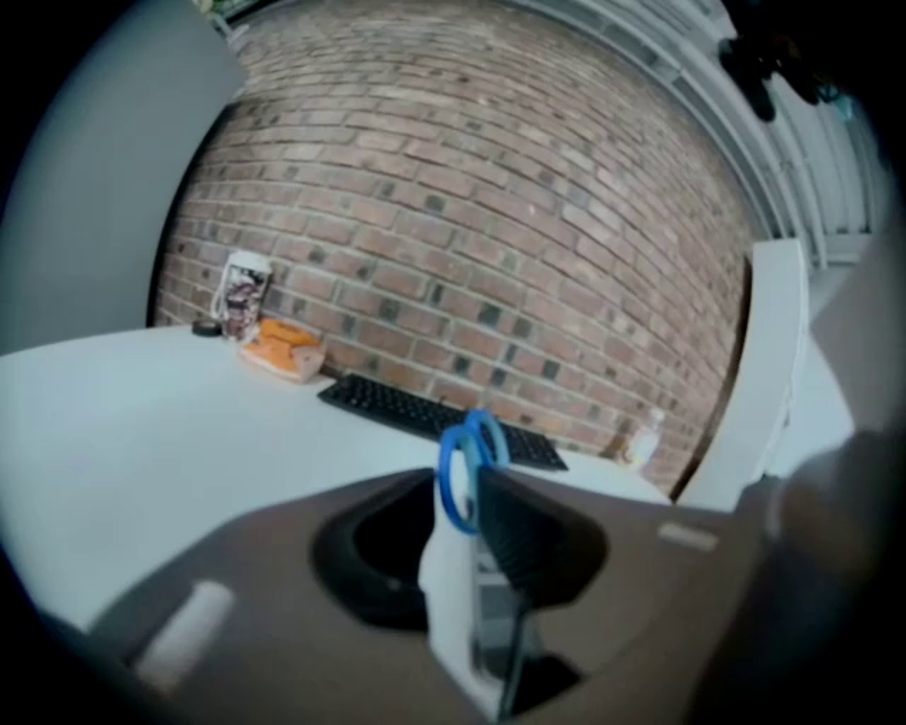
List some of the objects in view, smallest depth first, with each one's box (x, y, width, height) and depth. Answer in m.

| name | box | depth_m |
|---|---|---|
| orange wipes package | [239, 319, 87, 65] | 0.301 |
| black keyboard | [319, 374, 249, 96] | 0.333 |

